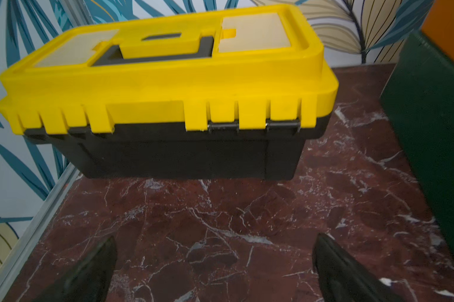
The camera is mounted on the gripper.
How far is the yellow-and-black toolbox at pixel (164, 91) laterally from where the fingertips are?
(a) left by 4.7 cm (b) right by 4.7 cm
(a)
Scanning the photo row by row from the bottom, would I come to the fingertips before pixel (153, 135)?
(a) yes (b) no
(a)
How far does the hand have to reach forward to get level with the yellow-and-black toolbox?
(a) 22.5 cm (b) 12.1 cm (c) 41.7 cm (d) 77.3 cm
(b)
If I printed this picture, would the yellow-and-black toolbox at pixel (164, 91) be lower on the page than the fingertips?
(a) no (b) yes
(a)
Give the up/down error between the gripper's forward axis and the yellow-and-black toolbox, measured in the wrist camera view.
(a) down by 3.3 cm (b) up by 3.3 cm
(b)
